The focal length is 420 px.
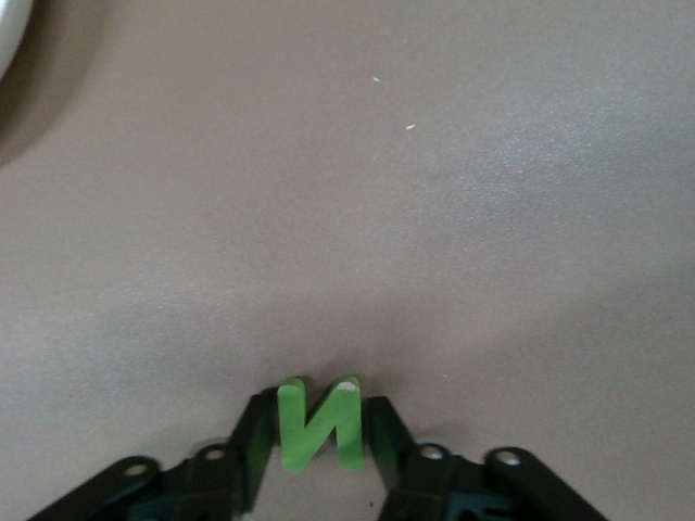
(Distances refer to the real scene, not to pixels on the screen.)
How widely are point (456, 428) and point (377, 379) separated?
0.034 m

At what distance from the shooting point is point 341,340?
0.155 metres

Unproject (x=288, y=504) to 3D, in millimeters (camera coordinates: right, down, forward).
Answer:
(-23, 91, 156)

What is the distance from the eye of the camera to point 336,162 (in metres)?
0.156

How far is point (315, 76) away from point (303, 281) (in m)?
0.077

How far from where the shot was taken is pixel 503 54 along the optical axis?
15.1 centimetres

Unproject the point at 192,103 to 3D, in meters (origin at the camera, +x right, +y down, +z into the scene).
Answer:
(-0.060, -0.061, 0.160)

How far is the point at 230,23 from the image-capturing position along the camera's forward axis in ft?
0.522

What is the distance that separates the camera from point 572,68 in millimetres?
150

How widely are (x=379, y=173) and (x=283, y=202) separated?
3.7 centimetres

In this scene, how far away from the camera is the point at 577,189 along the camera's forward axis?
0.149 m

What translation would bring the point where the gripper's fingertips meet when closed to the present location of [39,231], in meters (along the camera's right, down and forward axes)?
(-0.112, -0.072, 0.000)

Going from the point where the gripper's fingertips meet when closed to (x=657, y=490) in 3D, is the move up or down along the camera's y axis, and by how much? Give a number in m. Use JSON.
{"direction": "down", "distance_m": 0.021}

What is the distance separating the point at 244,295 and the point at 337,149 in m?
0.065

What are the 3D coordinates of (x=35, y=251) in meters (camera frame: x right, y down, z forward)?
(-0.124, -0.004, 0.164)

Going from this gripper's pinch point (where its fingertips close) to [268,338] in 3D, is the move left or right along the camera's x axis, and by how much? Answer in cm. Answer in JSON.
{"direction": "left", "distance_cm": 2.0}

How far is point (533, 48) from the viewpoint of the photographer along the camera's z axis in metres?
0.151

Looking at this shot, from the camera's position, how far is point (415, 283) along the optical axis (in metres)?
0.153

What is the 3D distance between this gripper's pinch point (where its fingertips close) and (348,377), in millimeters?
23

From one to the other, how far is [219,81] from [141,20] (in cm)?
4.0

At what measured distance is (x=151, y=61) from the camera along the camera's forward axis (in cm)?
16.1
